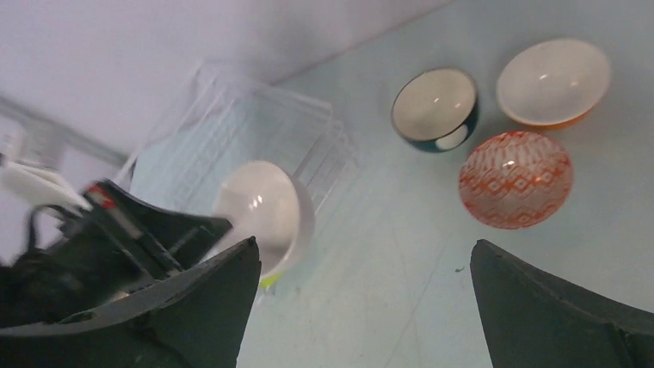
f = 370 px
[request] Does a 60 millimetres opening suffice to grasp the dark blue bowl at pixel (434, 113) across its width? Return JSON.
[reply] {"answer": false}
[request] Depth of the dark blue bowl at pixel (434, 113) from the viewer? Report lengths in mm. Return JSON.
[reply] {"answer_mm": 527}
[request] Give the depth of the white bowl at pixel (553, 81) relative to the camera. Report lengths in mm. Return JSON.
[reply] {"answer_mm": 452}
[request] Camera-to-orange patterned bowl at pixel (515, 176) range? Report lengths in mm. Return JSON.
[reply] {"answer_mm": 444}
